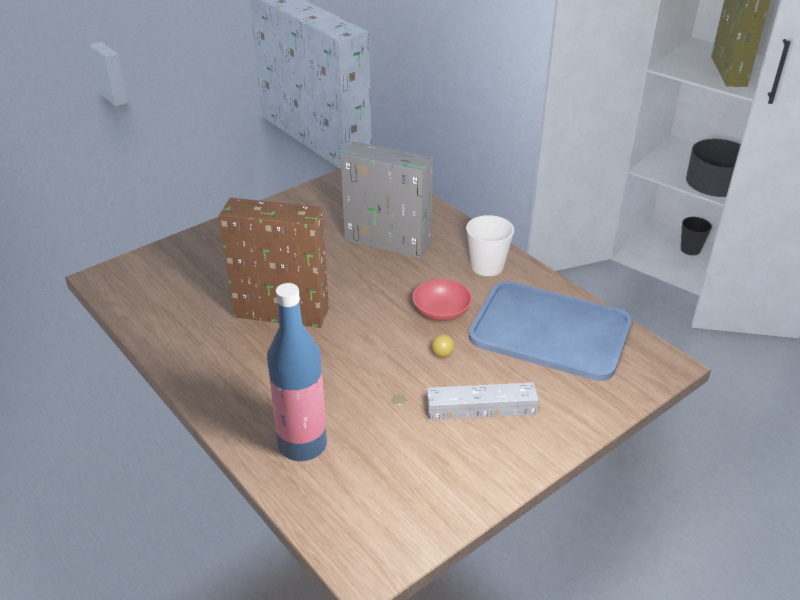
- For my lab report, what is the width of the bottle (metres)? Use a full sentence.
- The breadth of the bottle is about 0.07 m.
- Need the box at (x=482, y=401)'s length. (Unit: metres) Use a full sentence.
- The true length of the box at (x=482, y=401), not its pixel size, is 0.17 m.
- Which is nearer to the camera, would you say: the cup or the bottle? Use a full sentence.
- Looking at the cup and the bottle, what sits nearer the lens is the bottle.
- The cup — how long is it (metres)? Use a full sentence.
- The real-world length of the cup comes to approximately 0.12 m.
